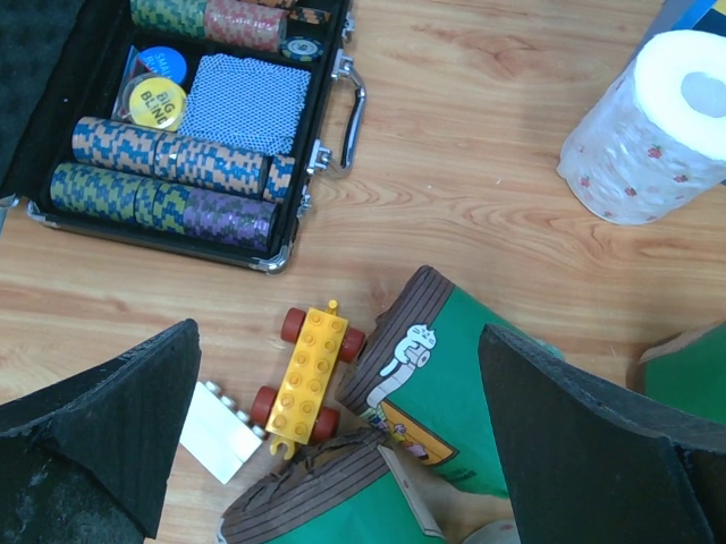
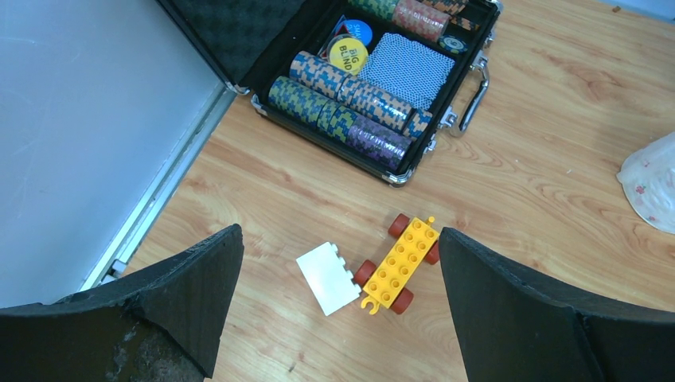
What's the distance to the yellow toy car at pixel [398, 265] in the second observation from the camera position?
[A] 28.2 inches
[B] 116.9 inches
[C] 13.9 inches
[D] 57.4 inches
[C]
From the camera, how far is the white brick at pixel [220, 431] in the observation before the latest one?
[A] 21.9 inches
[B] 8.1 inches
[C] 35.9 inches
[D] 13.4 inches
[D]
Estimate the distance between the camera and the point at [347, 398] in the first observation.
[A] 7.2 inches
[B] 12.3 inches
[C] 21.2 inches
[B]
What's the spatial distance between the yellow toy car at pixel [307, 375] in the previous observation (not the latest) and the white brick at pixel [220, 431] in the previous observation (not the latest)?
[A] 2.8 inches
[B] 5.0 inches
[A]
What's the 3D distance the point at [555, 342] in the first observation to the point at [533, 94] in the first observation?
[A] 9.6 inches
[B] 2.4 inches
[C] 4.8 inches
[A]
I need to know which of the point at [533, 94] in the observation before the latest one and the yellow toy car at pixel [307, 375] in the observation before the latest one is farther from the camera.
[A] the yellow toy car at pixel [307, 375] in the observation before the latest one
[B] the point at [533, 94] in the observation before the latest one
[B]
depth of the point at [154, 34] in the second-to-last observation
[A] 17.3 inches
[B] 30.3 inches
[A]
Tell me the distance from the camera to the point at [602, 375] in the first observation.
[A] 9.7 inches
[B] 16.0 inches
[B]
